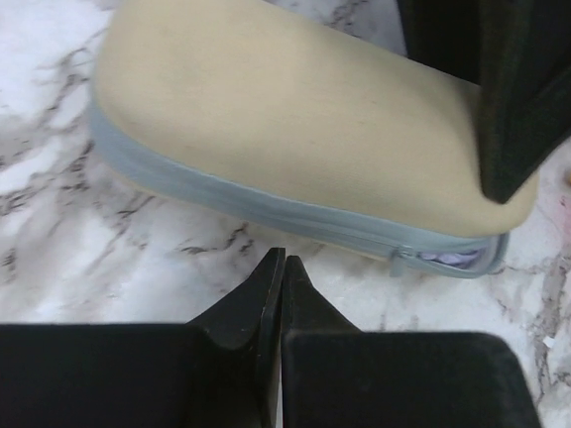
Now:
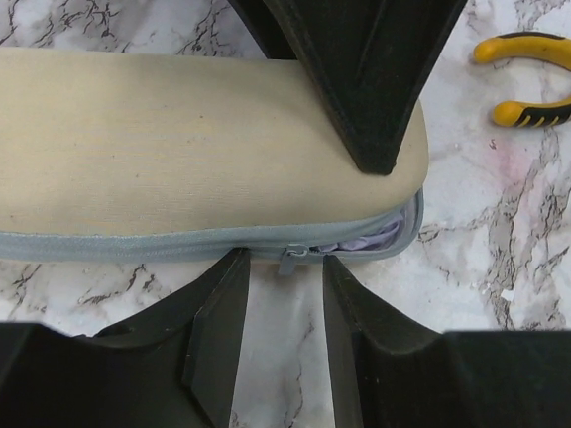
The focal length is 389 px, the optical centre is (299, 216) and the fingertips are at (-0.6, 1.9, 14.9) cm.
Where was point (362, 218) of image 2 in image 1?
[466, 237]
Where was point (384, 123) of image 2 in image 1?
[524, 156]
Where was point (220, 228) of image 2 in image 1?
[356, 213]
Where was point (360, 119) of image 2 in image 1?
[509, 147]
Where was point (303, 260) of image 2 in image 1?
[408, 262]
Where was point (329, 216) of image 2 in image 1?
[443, 228]
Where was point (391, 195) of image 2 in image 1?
[499, 223]
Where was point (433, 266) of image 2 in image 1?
[494, 298]
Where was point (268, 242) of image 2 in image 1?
[387, 238]
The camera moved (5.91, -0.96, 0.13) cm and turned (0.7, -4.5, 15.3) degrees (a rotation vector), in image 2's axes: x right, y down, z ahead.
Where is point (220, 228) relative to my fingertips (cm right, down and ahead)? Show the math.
Same point in image 1: (356, 213)
Lens distortion: small
Corrected for the turn = (356, 213) rotated by (-0.7, 4.5, -15.3) degrees = (385, 198)
Parallax in x = 385 - 220 = 165 px
Pixels from centre = 385 - 299 = 86 px
Depth = (focal length * move right - pixels from centre * move ahead) / parallax = (389 * 5.91 - 86 * 0.13) / 165 = (2298.99 - 11.18) / 165 = 2287.81 / 165 = 13.9 cm
Right of the camera = (x - centre x) * depth / focal length = (220 - 299) * 13.9 / 389 = -2.8 cm
Down from the camera = (y - centre y) * depth / focal length = (228 - 216) * 13.9 / 389 = 0.4 cm
From the fingertips = (right, down, depth) - fingertips = (-2.8, 0.4, 13.9) - (-0.6, 1.9, 14.9) = (-2.2, -1.5, -1.0) cm
Between the fingers? maybe
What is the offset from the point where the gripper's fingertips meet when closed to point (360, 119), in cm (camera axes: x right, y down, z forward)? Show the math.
Same point in image 1: (509, 147)
Lens distortion: small
Corrected for the turn = (509, 147) rotated by (-0.7, 4.5, -15.3) degrees = (523, 90)
Parallax in x = 523 - 360 = 163 px
Pixels from centre = 523 - 299 = 224 px
Depth = (focal length * move right - pixels from centre * move ahead) / parallax = (389 * 5.91 - 224 * 0.13) / 163 = (2298.99 - 29.12) / 163 = 2269.87 / 163 = 13.9 cm
Right of the camera = (x - centre x) * depth / focal length = (360 - 299) * 13.9 / 389 = 2.2 cm
Down from the camera = (y - centre y) * depth / focal length = (119 - 216) * 13.9 / 389 = -3.5 cm
From the fingertips = (right, down, depth) - fingertips = (2.2, -3.5, 13.9) - (-0.6, 1.9, 14.9) = (2.8, -5.4, -1.0) cm
Between the fingers? no
